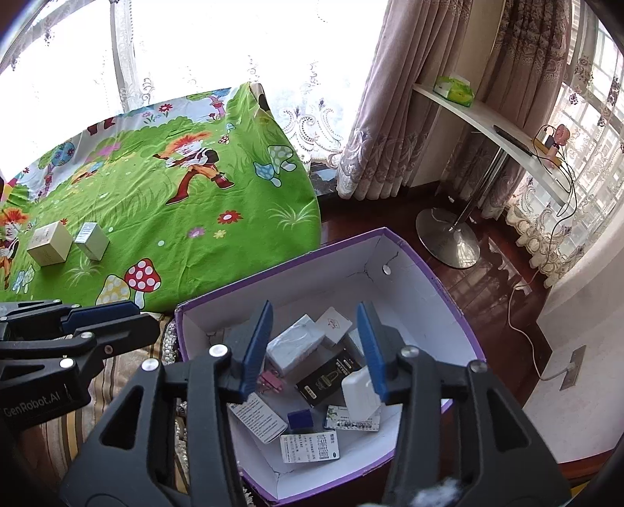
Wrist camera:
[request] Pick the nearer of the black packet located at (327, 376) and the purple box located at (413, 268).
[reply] The black packet.
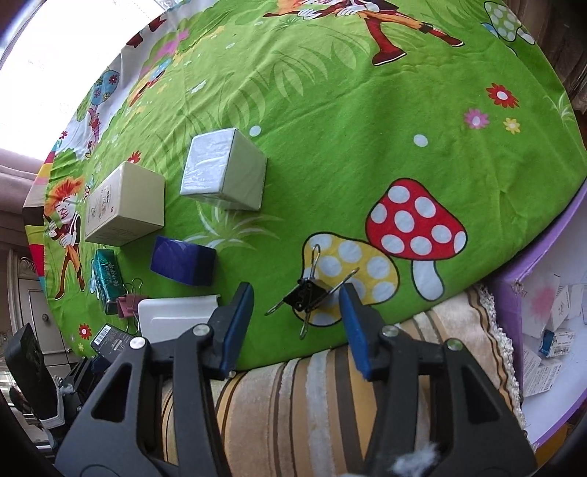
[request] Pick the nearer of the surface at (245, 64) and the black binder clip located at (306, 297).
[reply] The black binder clip located at (306, 297).
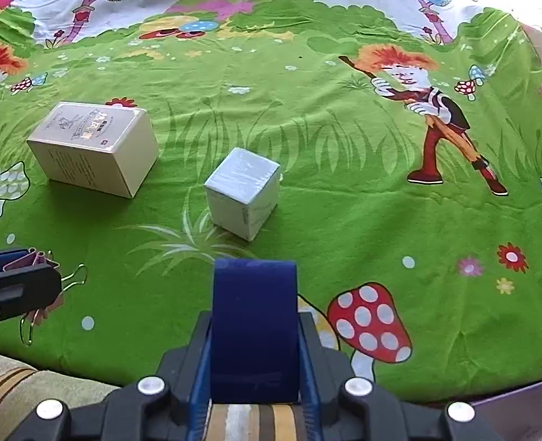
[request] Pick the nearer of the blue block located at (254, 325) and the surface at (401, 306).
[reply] The blue block located at (254, 325).
